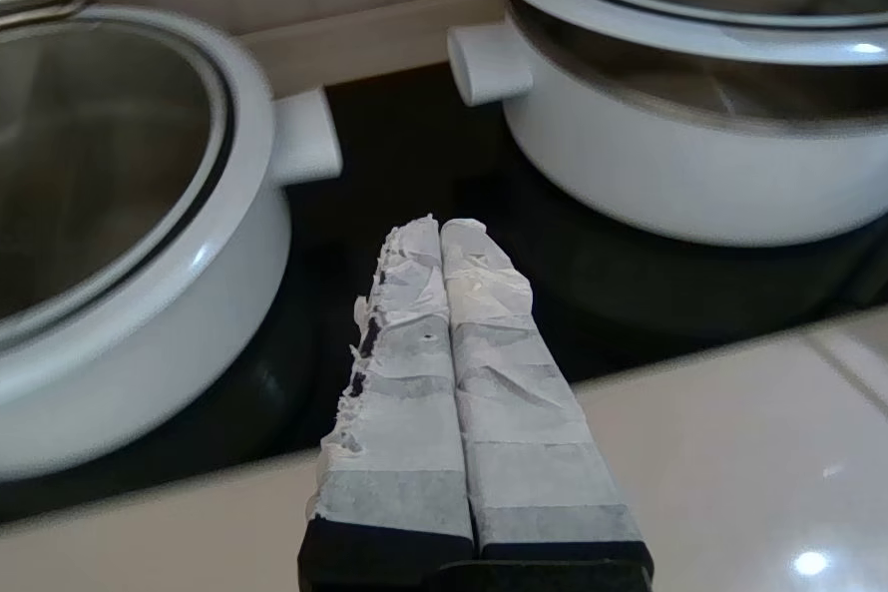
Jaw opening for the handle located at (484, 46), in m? 0.049 m.
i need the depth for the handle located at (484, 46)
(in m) 0.454 m.
